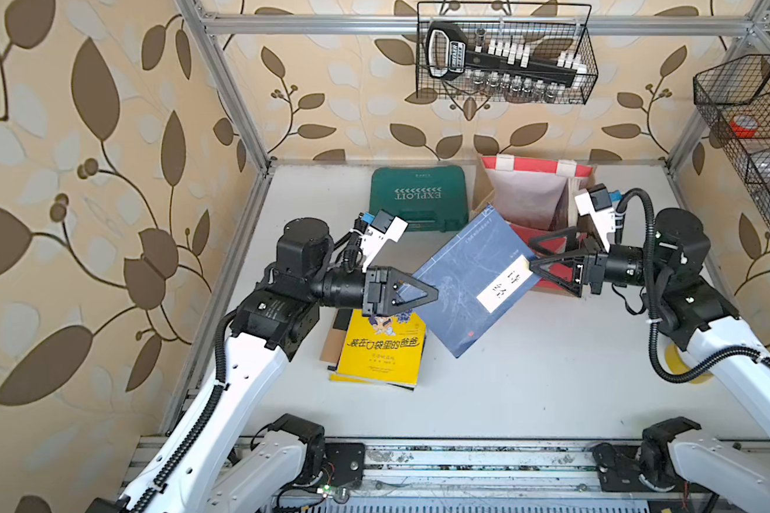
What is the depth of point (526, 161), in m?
0.908
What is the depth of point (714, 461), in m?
0.564
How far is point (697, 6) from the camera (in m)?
0.916
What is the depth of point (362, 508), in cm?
71.6
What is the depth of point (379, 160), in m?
1.251
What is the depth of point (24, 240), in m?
0.570
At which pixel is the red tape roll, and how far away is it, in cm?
(742, 125), 81.8 cm
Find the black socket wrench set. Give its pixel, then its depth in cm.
(502, 63), 84.5 cm
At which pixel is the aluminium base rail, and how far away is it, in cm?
(435, 482), 73.7 cm
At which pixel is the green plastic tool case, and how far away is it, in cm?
(434, 197), 107.8 cm
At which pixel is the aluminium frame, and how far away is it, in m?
(213, 24), 0.924 m
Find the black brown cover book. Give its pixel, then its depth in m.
(331, 349), 0.791 m
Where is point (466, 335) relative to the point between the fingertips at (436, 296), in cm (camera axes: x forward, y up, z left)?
-0.2, -5.5, -4.2
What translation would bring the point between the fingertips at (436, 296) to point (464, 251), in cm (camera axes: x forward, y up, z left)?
0.8, 6.2, -4.0
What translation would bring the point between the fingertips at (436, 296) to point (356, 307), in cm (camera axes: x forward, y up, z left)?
-2.6, -1.0, 10.7
